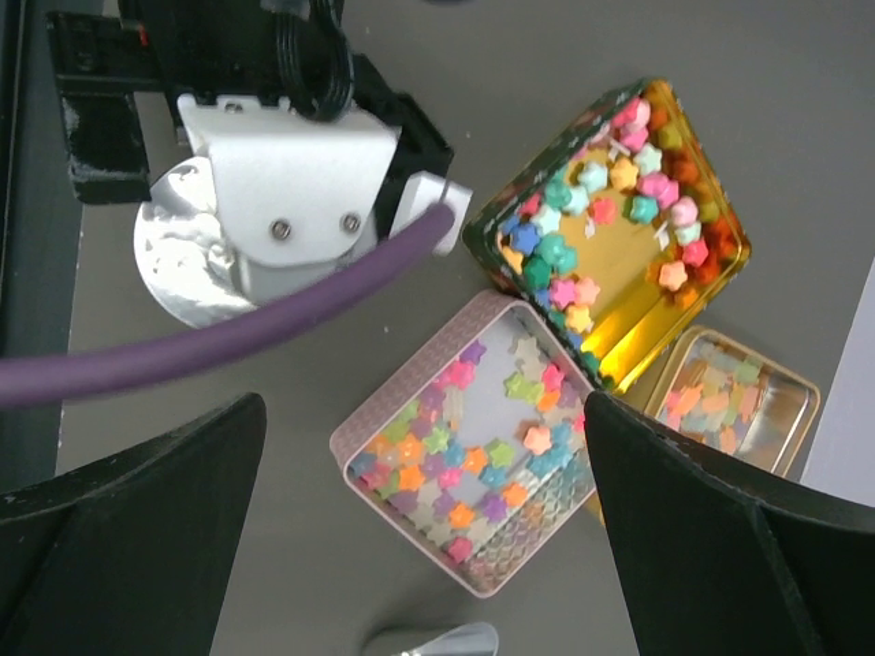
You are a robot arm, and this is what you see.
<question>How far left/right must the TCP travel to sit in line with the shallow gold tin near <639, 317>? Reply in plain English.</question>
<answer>Lining my fingers up with the shallow gold tin near <639, 317> takes a sideways move of 176 millimetres right.</answer>
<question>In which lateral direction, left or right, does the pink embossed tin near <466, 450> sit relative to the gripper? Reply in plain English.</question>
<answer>Relative to my fingers, the pink embossed tin near <466, 450> is on my right.</answer>
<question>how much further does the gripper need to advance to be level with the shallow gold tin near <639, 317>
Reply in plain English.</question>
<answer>The remaining forward travel before the fingers are even with the shallow gold tin near <639, 317> is 222 millimetres.</answer>
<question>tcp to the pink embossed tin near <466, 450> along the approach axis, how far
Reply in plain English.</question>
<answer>Only counting the approach direction, the pink embossed tin near <466, 450> is forward of the fingertip plane by 120 millimetres.</answer>
